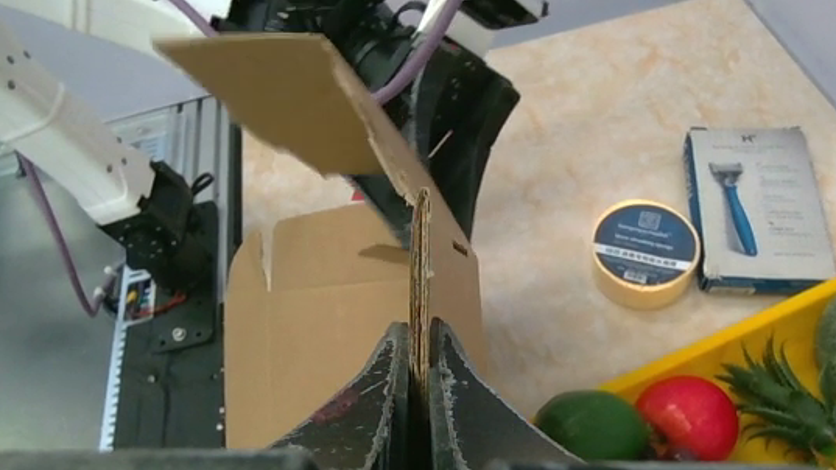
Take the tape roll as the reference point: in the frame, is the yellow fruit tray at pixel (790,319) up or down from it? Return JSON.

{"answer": "down"}

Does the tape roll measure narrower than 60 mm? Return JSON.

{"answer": false}

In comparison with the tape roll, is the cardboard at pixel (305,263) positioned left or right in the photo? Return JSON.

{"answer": "left"}

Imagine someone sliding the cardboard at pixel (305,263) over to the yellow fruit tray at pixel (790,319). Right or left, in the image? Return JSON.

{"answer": "right"}

